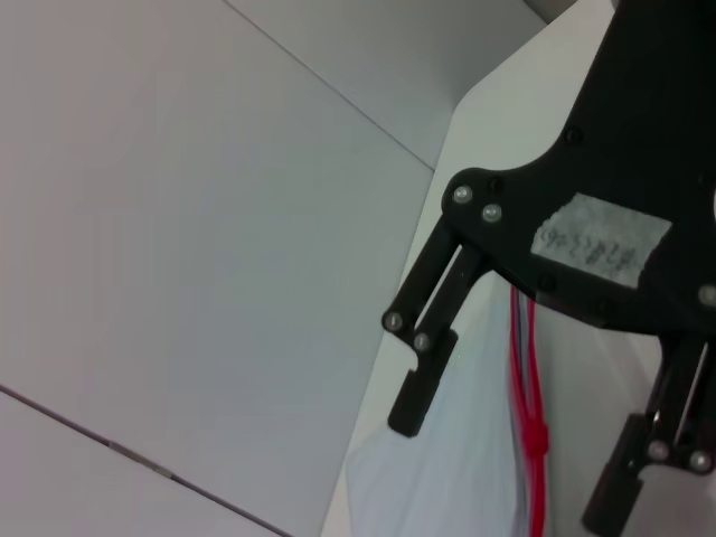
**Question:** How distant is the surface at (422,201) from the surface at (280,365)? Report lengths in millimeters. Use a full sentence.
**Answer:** Between the surface at (280,365) and the surface at (422,201), the distance is 241 millimeters.

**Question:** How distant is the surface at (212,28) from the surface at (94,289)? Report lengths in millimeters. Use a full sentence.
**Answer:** Between the surface at (94,289) and the surface at (212,28), the distance is 263 millimeters.

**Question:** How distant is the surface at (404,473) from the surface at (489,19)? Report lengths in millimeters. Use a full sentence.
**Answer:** Between the surface at (489,19) and the surface at (404,473), the distance is 597 millimeters.

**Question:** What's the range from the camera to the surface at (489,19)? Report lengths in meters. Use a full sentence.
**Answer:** The surface at (489,19) is at a depth of 0.832 meters.

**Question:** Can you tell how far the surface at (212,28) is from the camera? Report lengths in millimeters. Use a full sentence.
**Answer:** Measured from the camera, the surface at (212,28) is 586 millimeters away.

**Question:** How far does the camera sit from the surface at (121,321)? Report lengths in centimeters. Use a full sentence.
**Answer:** From the lens, the surface at (121,321) is about 45.3 centimeters away.

